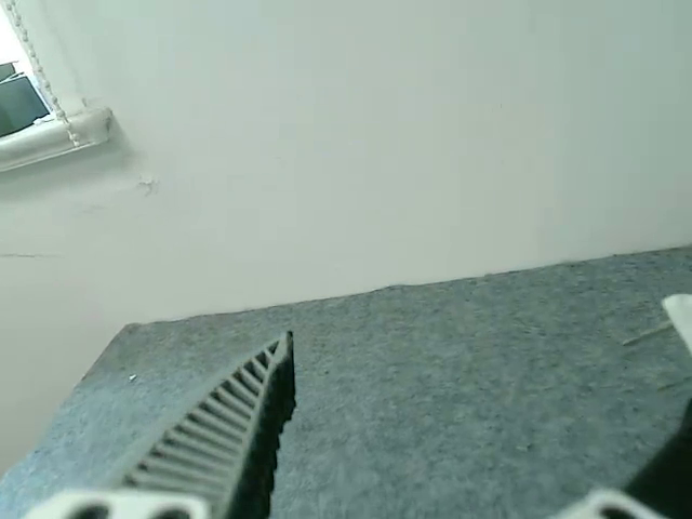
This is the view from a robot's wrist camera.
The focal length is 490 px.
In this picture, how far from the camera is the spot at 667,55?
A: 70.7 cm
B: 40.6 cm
B
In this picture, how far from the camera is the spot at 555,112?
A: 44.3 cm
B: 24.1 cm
A
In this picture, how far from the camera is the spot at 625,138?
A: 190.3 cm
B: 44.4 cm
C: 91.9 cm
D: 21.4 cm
B
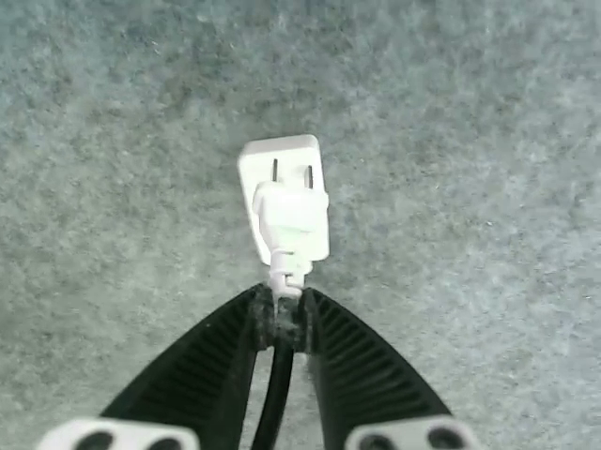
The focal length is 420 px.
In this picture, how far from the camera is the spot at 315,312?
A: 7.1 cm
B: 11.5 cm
B
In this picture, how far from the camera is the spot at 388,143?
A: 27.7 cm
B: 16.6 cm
B
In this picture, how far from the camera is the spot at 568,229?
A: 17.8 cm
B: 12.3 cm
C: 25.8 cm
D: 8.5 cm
A
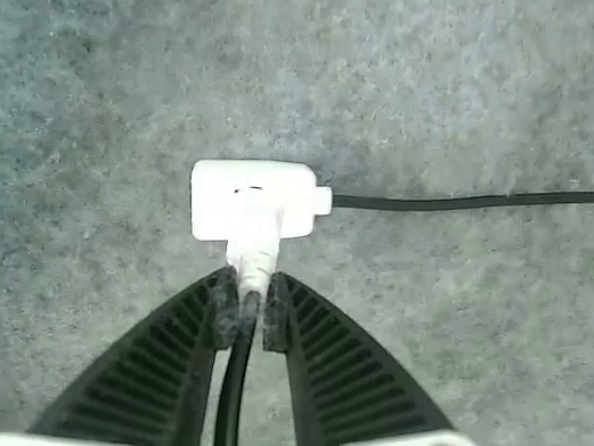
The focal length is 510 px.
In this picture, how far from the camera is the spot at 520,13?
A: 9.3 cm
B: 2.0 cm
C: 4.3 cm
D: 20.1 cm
D
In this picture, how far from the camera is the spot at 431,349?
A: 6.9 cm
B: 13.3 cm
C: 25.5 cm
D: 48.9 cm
C
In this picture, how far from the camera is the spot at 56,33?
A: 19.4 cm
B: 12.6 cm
A
